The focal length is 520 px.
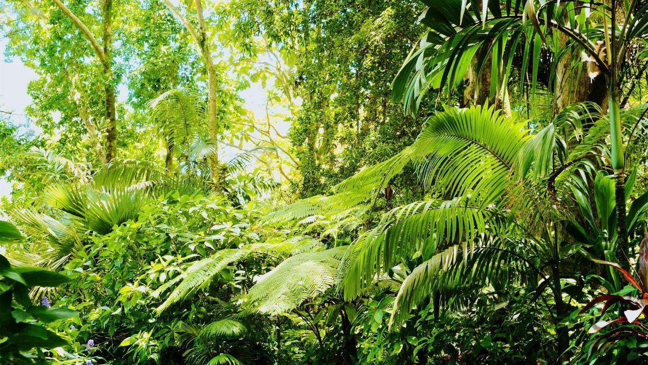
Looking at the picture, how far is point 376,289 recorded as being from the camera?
12.0ft

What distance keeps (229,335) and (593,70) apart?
3449mm

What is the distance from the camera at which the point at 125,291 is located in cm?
345

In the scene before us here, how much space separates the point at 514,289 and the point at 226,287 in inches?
88.9

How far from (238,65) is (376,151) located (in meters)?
9.19

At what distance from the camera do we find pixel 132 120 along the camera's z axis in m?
13.1

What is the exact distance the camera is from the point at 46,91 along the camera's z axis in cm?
1240

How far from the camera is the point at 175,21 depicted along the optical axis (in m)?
11.5

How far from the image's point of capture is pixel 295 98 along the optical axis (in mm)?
12047

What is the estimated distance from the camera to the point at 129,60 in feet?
36.3

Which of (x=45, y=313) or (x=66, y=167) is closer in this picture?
(x=45, y=313)

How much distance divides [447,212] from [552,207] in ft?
1.76

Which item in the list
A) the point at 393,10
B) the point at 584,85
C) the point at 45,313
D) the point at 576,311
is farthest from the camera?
the point at 393,10

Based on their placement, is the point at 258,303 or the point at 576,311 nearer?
the point at 576,311

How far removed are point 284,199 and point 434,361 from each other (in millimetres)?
5858

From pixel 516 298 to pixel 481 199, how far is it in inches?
24.9

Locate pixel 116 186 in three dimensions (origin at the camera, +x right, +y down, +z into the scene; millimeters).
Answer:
(-1887, 39, 4754)

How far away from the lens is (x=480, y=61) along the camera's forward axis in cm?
267

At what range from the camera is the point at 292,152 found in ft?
29.1

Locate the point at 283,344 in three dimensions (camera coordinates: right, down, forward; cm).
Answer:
(-35, 142, 457)

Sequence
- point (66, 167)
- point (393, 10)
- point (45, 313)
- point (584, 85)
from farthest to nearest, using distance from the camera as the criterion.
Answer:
point (66, 167) > point (393, 10) > point (584, 85) > point (45, 313)

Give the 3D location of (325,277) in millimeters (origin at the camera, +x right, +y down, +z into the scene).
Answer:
(12, 588, 3238)
